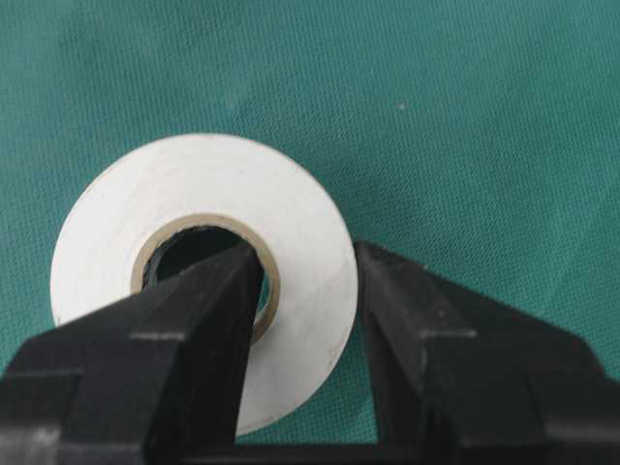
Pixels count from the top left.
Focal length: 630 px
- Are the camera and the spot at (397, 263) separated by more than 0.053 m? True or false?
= True.
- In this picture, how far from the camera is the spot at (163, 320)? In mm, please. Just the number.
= 98
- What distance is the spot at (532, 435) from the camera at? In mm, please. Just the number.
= 78
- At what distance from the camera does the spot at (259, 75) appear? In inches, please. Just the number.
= 7.3
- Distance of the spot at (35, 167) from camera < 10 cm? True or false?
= False.
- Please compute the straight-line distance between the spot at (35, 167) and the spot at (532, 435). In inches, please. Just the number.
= 5.8
